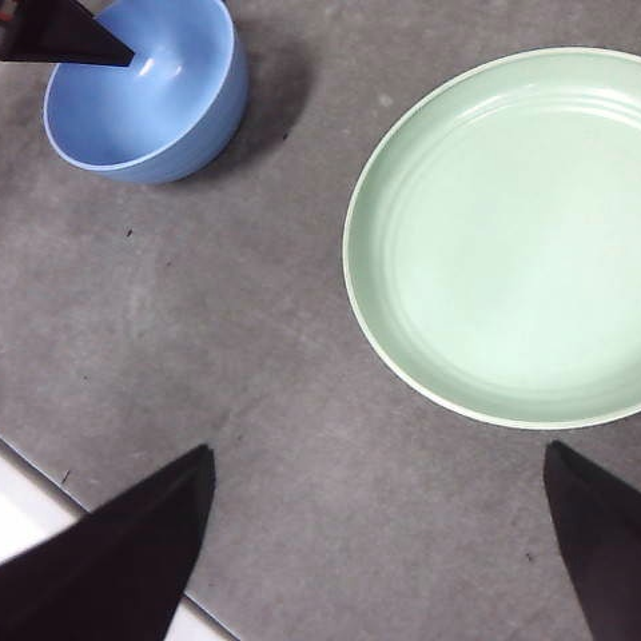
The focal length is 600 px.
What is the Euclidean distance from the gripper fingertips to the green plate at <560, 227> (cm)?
22.8

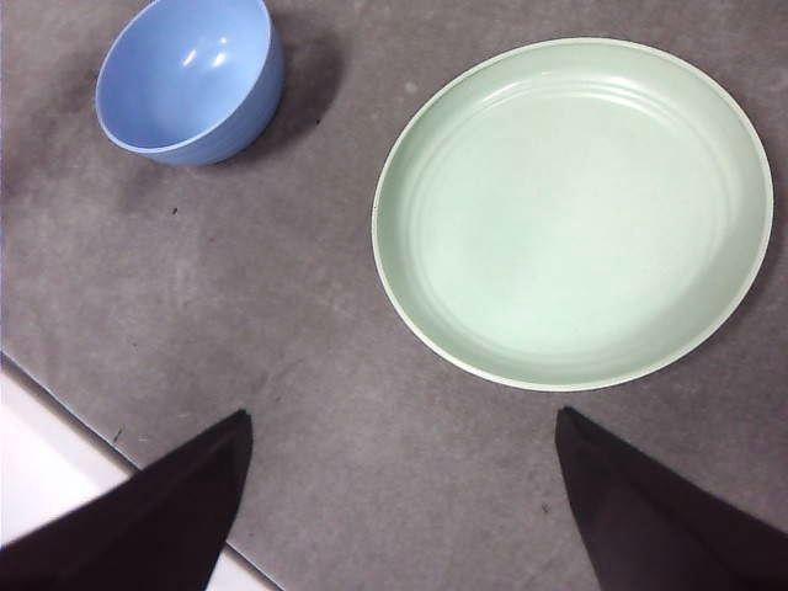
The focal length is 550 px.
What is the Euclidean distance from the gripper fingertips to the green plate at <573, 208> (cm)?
22.7

